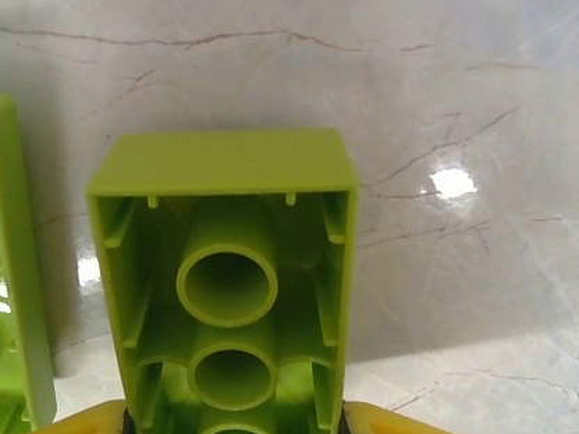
How far from the camera would you say the spot at pixel x=230, y=123 is?
Options: 0.083 metres | 0.168 metres | 0.340 metres
=> 0.083 metres
does the camera sit more than 0.1 metres from the lime green lego located at x=227, y=309
Options: No | Yes
=> No
Would you say the spot at pixel x=504, y=294 or the spot at pixel x=95, y=196 is farther from the camera?
Options: the spot at pixel x=504, y=294 | the spot at pixel x=95, y=196
=> the spot at pixel x=504, y=294
Compute the depth of the spot at pixel x=355, y=137 in camera coordinates.
Options: 0.085 metres | 0.035 metres | 0.055 metres | 0.132 metres
=> 0.085 metres
How far is the lime green lego located at x=227, y=309 from the spot at pixel x=414, y=152?
Options: 0.038 metres | 0.077 metres
=> 0.038 metres
Q: distance between the spot at pixel x=95, y=196 and the spot at pixel x=230, y=123?
Options: 0.026 metres | 0.013 metres
=> 0.026 metres
Given 0.1 metres, is the spot at pixel x=142, y=352 nearer the camera than that?
Options: Yes | No
=> Yes
Now find how far the spot at pixel x=142, y=352 is from the spot at pixel x=212, y=28.
Options: 0.029 metres | 0.018 metres | 0.048 metres
=> 0.048 metres
